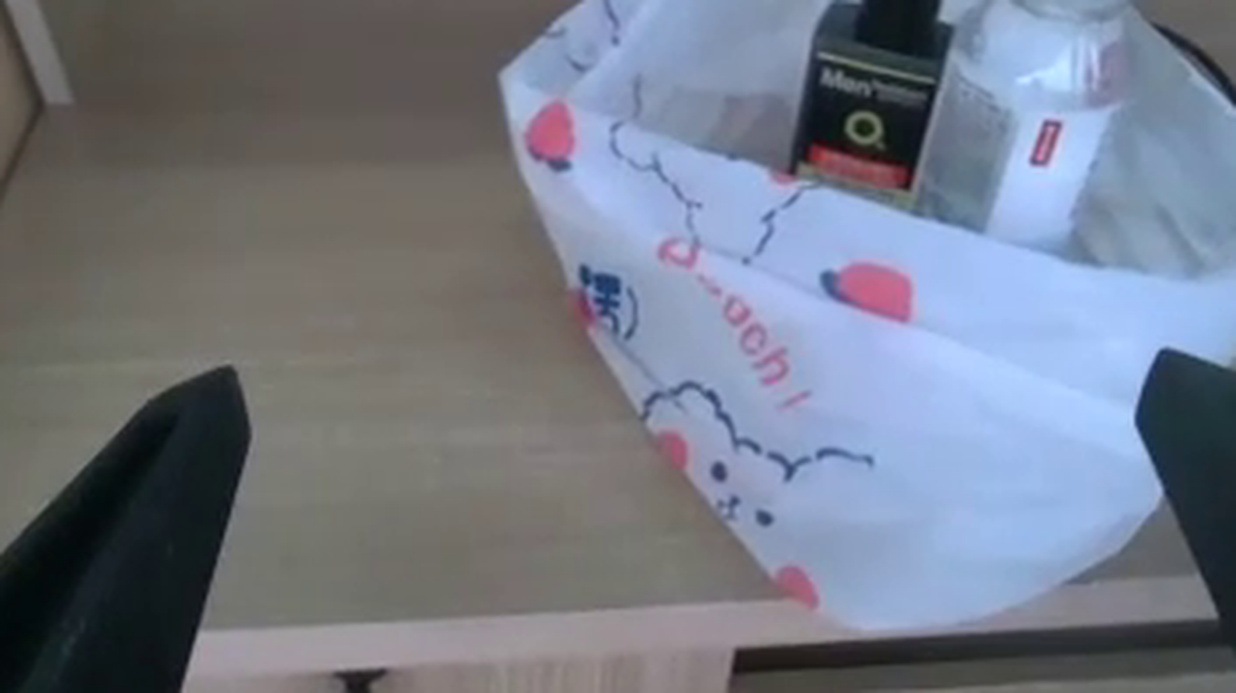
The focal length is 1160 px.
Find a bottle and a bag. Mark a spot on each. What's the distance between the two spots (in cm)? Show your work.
Bottle: pixel (1038, 82), depth ≈ 33.5 cm
Bag: pixel (880, 369), depth ≈ 34.8 cm
Offset in the image plane ≈ 9.3 cm
Depth offset = 34.8 - 33.5 = 1.3 cm
Total distance = √(offset in the image plane² + depth offset²) = √(9.3² + 1.3²) = 9.4 cm
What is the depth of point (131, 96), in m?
0.558
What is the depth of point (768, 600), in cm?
38.7
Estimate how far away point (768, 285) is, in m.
0.362
